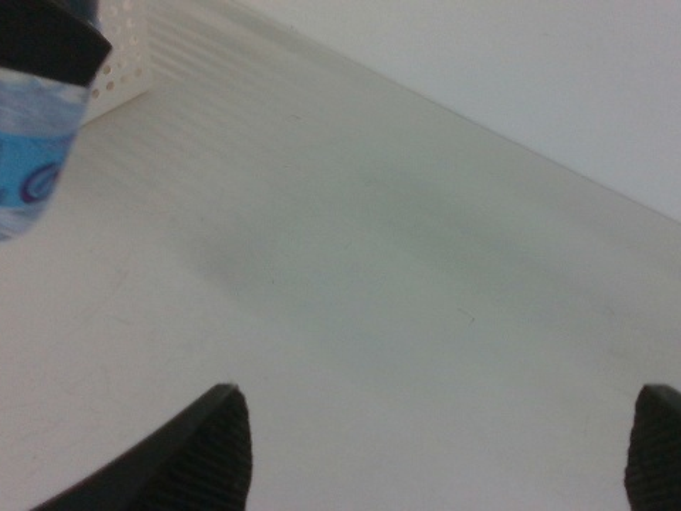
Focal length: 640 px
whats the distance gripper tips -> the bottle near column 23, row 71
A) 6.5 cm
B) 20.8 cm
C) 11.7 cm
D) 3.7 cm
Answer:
B
